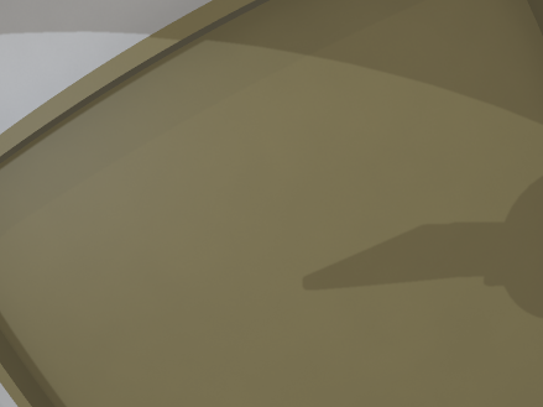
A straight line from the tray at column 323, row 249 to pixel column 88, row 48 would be 0.11 meters long.
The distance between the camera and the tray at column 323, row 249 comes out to 0.19 meters.
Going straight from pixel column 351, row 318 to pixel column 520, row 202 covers 0.08 meters.
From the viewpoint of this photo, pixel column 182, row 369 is 0.20 meters away.
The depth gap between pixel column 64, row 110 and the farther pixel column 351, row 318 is 0.03 meters.
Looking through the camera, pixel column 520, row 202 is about 0.18 meters away.
